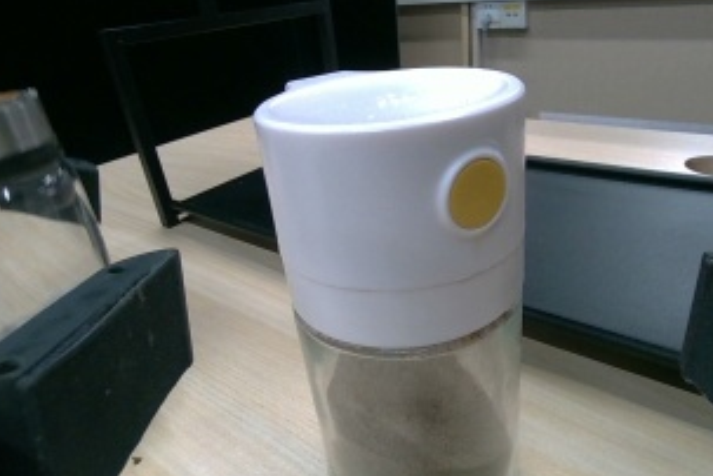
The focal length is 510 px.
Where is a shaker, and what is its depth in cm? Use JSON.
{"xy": [417, 420], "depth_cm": 12.5}
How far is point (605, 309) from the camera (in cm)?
23.2
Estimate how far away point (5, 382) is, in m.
0.053
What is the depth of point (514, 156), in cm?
10.5
